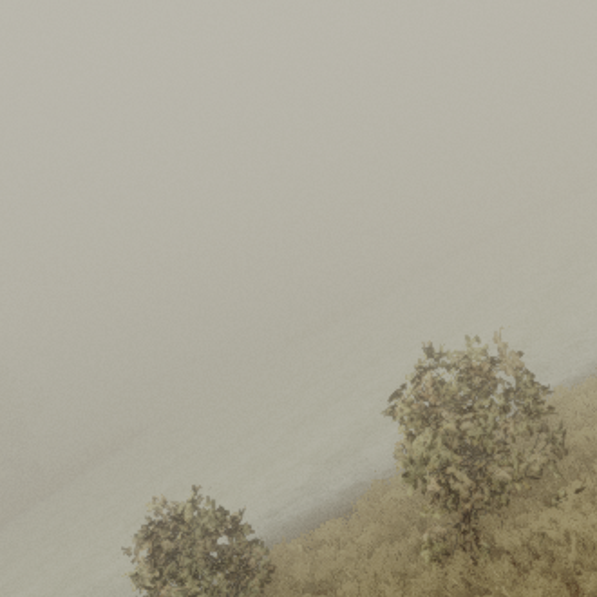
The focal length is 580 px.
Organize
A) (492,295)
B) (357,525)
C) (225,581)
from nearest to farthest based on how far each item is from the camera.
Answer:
(225,581) → (357,525) → (492,295)

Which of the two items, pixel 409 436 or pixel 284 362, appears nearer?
pixel 409 436

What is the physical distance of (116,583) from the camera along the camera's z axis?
18.2 m

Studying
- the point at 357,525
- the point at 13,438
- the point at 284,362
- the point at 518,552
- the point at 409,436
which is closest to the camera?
the point at 518,552

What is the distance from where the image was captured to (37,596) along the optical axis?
72.1ft

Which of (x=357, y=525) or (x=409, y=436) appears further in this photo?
(x=357, y=525)

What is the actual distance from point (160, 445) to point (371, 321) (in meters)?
19.4

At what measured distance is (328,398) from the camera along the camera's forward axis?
2866 cm

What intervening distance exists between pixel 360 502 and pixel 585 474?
13.7ft

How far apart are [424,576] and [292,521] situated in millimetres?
7117

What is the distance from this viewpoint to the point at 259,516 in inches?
654

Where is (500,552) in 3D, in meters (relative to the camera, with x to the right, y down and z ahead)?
(2.93, 3.61, 8.35)

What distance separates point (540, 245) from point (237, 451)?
27.6 meters

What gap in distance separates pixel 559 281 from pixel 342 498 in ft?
57.9

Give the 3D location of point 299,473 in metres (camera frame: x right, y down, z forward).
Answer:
(0.15, 5.38, 18.70)

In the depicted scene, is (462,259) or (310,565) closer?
(310,565)

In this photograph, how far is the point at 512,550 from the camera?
314 inches
